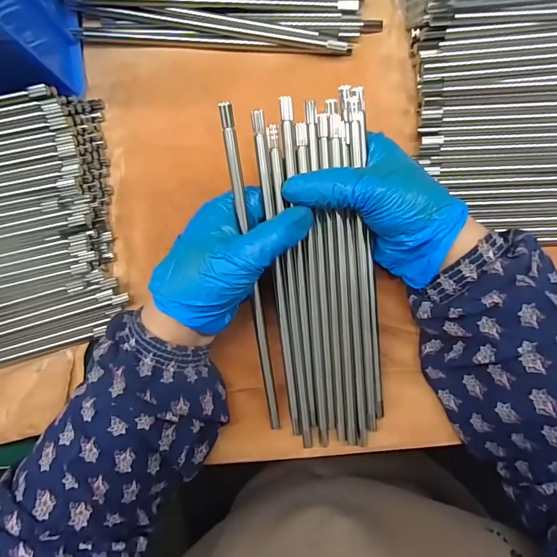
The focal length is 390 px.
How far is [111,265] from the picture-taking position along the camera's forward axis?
1.078 ft

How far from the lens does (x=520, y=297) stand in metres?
0.232

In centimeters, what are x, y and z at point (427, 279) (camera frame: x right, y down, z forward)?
(9.9, 0.1, 25.9)

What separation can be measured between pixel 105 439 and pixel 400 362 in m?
0.216

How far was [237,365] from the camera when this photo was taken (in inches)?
12.36

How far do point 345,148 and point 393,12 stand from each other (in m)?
0.161

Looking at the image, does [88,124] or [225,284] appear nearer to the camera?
[225,284]

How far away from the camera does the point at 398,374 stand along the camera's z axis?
305mm

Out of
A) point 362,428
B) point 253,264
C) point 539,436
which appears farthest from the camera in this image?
point 362,428

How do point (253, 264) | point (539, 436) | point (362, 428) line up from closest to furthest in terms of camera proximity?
point (253, 264) < point (539, 436) < point (362, 428)

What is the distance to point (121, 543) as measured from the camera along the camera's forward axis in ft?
0.869

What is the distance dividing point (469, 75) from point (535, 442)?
10.56 inches

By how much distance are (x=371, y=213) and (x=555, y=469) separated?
20.5cm

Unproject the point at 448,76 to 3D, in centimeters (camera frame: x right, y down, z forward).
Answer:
(13.2, -15.6, 30.3)

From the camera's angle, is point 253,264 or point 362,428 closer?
point 253,264

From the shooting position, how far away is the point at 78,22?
33.6cm

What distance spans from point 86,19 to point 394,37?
26.4cm

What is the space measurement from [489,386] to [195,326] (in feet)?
0.656

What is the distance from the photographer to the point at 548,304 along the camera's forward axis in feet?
0.753

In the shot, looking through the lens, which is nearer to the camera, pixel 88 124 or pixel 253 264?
pixel 253 264

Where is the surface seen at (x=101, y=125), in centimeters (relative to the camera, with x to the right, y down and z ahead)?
(-15.0, -13.0, 33.3)

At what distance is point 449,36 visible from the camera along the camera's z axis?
0.948 ft

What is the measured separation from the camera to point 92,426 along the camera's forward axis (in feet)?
0.826
